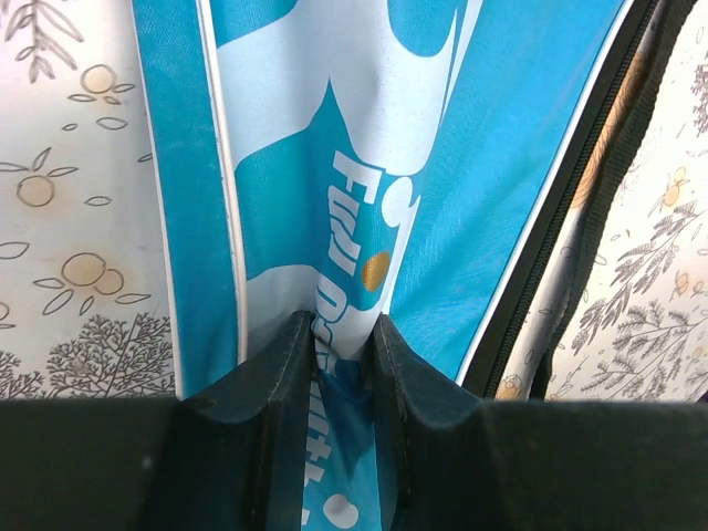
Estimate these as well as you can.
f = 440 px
From the camera, how far is the spot at pixel (441, 337)?
A: 17.9 cm
B: 33.9 cm
A: 17.9 cm
Which object, the spot at pixel (268, 77) or the spot at pixel (23, 427), has more distance to the camera?
A: the spot at pixel (23, 427)
B: the spot at pixel (268, 77)
B: the spot at pixel (268, 77)
Compute the norm of the vector from the spot at pixel (648, 115) to the spot at pixel (65, 262).
A: 24.4 cm
B: 52.9 cm
C: 11.3 cm
A: 24.4 cm
In this picture, how far from the camera is the spot at pixel (65, 262)?
A: 18.3 cm
B: 27.6 cm
C: 12.2 cm
D: 8.1 cm
C: 12.2 cm
The spot at pixel (648, 115) — depth?
A: 38.5 cm
B: 74.5 cm
C: 19.9 cm
C: 19.9 cm
What distance is the spot at pixel (665, 399) from the camera at?
A: 29.4 cm
B: 56.6 cm
C: 15.3 cm
D: 108.8 cm
A: 29.4 cm
Compute the depth of the spot at pixel (64, 340) in camera coordinates.
A: 26.0 cm
B: 6.3 cm
C: 12.8 cm
D: 3.1 cm
C: 12.8 cm
